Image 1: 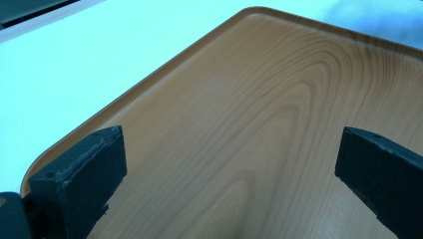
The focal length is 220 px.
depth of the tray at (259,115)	209 mm
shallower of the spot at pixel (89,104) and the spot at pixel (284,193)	the spot at pixel (284,193)
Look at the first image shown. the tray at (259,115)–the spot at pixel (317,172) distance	71 mm
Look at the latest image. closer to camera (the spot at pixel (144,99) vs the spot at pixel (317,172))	the spot at pixel (317,172)
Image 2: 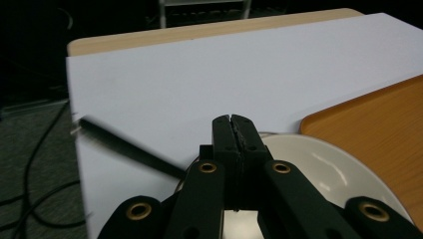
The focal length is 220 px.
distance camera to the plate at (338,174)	152 mm
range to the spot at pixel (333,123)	273 mm
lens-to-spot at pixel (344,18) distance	557 mm
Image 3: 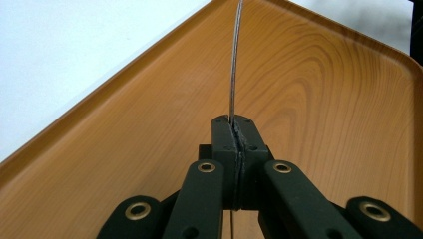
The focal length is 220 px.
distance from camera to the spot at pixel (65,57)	200 mm
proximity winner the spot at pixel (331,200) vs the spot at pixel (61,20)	the spot at pixel (331,200)
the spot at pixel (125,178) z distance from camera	146 mm
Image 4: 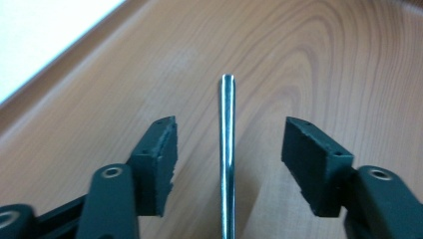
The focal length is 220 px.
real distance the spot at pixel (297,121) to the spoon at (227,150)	47 mm
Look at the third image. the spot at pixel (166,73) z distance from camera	203 mm
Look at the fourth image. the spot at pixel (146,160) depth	67 mm
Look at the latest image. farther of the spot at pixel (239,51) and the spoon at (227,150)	the spot at pixel (239,51)
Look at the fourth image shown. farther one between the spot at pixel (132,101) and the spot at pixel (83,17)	the spot at pixel (83,17)
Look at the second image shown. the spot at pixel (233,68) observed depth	341 mm
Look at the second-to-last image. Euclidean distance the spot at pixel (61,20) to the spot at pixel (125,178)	194 mm
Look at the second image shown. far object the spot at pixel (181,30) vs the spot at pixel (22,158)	the spot at pixel (22,158)
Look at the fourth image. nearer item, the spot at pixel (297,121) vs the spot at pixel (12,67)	the spot at pixel (297,121)
